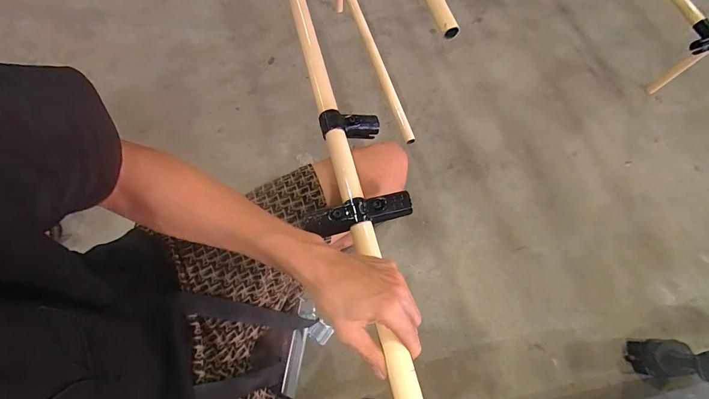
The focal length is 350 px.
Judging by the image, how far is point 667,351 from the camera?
775mm

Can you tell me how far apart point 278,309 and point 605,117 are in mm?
1148

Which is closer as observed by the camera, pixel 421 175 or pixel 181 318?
pixel 181 318

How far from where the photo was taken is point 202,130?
104.1 cm

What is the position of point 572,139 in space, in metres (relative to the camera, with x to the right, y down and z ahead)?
(0.657, -0.182, 1.057)

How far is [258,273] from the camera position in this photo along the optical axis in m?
0.442

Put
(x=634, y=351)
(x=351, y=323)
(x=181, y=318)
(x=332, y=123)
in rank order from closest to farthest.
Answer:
1. (x=351, y=323)
2. (x=181, y=318)
3. (x=332, y=123)
4. (x=634, y=351)

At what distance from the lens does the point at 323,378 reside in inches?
32.84

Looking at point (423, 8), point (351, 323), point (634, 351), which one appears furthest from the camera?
point (423, 8)

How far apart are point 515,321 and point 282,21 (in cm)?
114.4

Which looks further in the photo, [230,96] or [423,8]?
[423,8]

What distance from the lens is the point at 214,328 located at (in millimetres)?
426

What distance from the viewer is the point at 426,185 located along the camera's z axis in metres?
1.003

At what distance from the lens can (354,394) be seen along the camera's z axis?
82.2cm

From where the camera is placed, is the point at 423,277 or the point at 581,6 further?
the point at 581,6

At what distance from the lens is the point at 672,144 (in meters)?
1.064

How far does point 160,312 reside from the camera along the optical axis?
0.379 metres

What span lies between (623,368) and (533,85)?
82.7 cm

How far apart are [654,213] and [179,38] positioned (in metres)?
1.496

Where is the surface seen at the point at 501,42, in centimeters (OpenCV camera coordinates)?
(50.1, -53.6, 119.9)

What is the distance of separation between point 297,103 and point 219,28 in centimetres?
34.4

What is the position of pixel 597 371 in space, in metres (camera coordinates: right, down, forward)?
(0.589, 0.416, 0.852)

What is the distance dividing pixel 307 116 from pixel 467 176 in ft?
1.649
